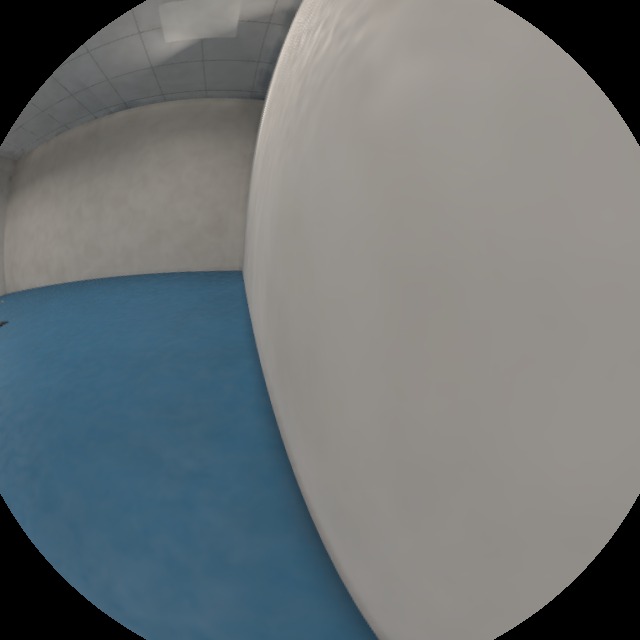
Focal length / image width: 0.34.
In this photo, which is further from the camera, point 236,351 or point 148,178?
point 148,178

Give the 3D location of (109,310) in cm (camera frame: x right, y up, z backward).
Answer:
(-133.2, 6.0, -93.2)

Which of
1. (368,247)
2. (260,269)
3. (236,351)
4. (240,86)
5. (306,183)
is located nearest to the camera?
(368,247)

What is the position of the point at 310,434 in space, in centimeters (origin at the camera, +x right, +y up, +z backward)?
(-1.0, -11.6, -20.1)

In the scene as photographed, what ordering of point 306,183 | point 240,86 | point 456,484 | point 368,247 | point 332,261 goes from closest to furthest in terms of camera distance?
1. point 456,484
2. point 368,247
3. point 332,261
4. point 306,183
5. point 240,86

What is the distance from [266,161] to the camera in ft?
1.93

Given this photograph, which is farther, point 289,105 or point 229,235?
point 229,235

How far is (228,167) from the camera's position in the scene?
2.71 meters

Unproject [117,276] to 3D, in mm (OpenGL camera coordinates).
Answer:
(-3372, 724, -2497)

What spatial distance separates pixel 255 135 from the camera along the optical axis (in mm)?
2646

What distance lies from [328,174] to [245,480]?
404 millimetres

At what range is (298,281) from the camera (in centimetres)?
22.1

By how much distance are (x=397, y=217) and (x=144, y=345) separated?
0.89m

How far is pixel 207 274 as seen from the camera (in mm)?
2697

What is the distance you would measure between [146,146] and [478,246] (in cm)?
454.7

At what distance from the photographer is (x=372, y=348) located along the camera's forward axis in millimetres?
103

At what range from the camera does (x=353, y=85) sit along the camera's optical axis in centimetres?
9.1

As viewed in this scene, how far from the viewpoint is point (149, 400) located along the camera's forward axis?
1.265 ft

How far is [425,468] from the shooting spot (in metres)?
0.07

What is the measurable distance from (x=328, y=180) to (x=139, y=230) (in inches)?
156.43

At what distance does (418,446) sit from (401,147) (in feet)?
0.41

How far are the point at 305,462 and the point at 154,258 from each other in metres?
3.83

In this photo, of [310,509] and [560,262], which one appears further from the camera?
[310,509]
